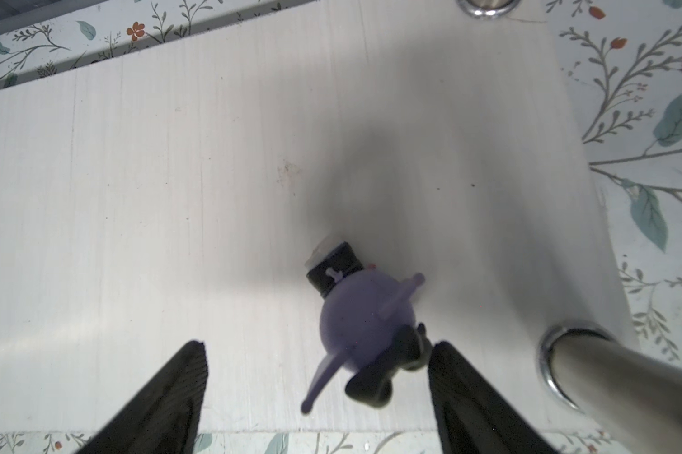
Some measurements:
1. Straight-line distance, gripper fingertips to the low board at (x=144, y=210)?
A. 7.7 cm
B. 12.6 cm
B
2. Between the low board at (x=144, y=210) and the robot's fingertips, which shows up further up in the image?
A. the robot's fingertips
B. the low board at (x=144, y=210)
B
